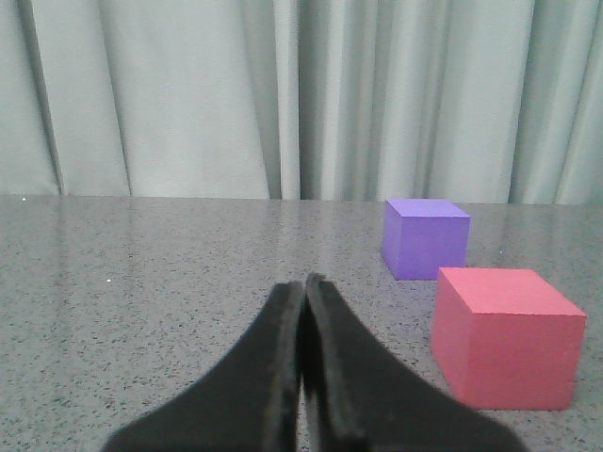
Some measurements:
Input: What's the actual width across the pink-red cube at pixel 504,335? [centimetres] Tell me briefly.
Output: A grasp on the pink-red cube at pixel 504,335 requires a jaw opening of about 8.7cm.
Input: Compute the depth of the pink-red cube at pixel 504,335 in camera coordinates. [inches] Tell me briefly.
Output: The distance from the camera to the pink-red cube at pixel 504,335 is 9.5in.
